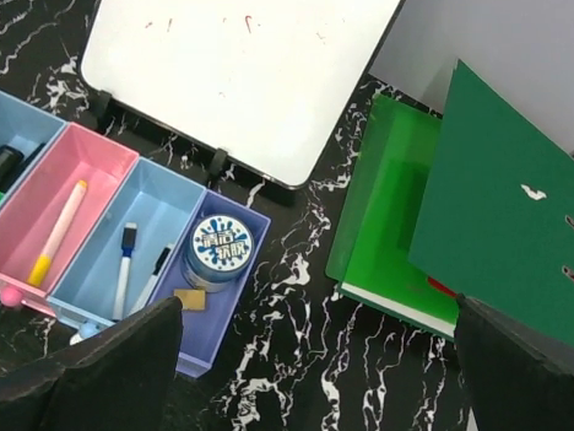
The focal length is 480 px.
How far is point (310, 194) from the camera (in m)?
0.62
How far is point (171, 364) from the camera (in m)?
0.14
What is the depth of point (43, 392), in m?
0.08
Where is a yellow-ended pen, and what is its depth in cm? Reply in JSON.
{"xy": [63, 224], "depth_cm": 49.2}
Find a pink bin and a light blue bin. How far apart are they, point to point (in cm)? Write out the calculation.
Pink bin: at (0, 258), depth ~ 45.5 cm
Light blue bin: at (3, 122), depth ~ 48.8 cm
Offset across the image ~ 14.0 cm
Depth offset = 48.8 - 45.5 = 3.3 cm
Straight-line distance = sqrt(offset across the image**2 + depth offset**2) = sqrt(14.0**2 + 3.3**2) = 14.4 cm
